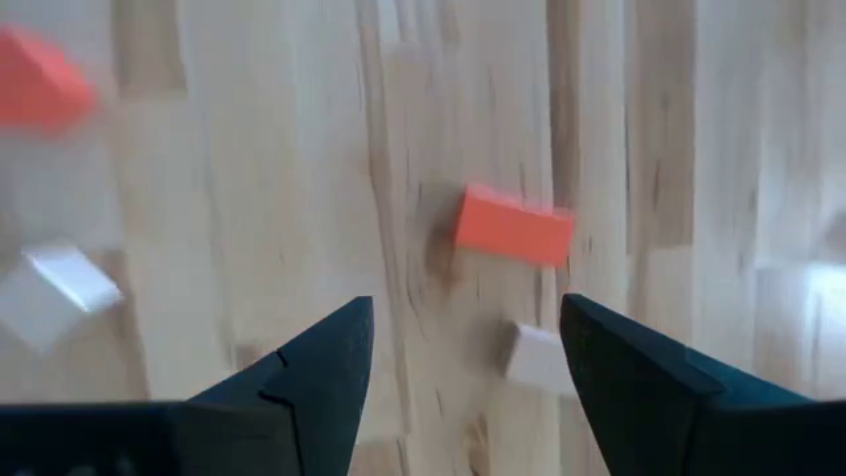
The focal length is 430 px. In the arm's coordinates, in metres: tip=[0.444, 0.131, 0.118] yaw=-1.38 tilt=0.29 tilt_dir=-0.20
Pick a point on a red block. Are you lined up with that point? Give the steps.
Red block: at (521, 230)
Spot straight below the gripper: (423, 253)
Gap right in the picture ≈ 0.050 m
Gap up in the picture ≈ 0.013 m
Picture right, in the arm's axes = (cos(yaw), sin(yaw)) = (cos(-1.38), sin(-1.38)) = (0.190, -0.982)
Picture up, in the arm's axes = (-sin(yaw), cos(yaw)) = (0.982, 0.190)
Move = gap right · picture right + gap up · picture up = 0.050 · (0.190, -0.982) + 0.013 · (0.982, 0.190) = (0.022, -0.047) m
Goal = tip + move = (0.444, 0.131) + (0.022, -0.047) = (0.466, 0.084) m
Distance to move = √(0.022² + (-0.047)²) = 0.052 m
Lined up (within 0.02 m)? 0.052 ≥ 0.02, so no
